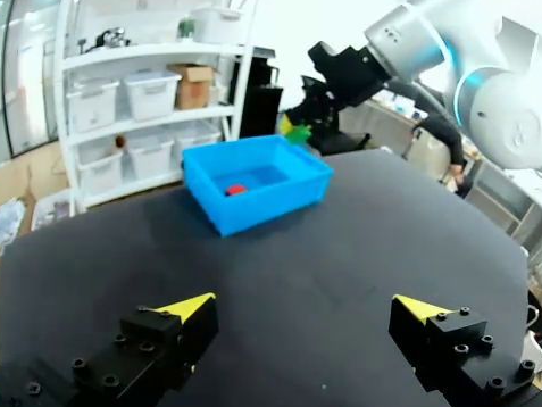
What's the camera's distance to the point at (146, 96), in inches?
About 41.3 in from the camera.
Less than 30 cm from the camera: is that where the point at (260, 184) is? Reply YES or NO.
NO
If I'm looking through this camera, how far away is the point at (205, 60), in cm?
The camera is 155.4 cm from the point at (205, 60).
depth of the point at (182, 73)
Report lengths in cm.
I'd say 118.0 cm.
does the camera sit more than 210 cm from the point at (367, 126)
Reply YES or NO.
YES
